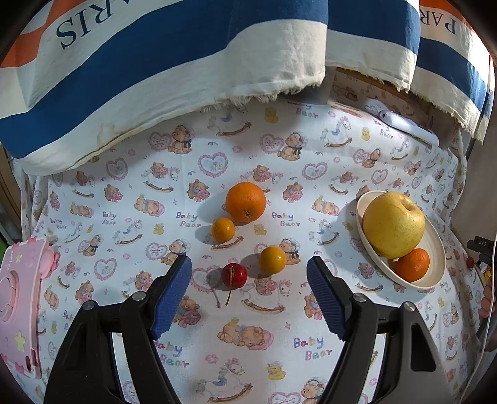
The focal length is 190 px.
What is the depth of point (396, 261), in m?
0.197
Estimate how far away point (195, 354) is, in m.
0.128
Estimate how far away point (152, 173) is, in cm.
22.6
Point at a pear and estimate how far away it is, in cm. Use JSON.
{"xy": [393, 224], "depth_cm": 16.6}
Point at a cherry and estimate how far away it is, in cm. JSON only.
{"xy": [234, 275], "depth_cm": 17.5}
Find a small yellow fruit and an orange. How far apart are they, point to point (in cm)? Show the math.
Small yellow fruit: at (272, 259), depth ≈ 18.5 cm
Orange: at (245, 202), depth ≈ 22.3 cm
Offset in the image plane ≈ 6.5 cm
Depth offset = 22.3 - 18.5 = 3.8 cm
Total distance = sqrt(offset in the image plane^2 + depth offset^2) = sqrt(6.5^2 + 3.8^2) = 7.5 cm
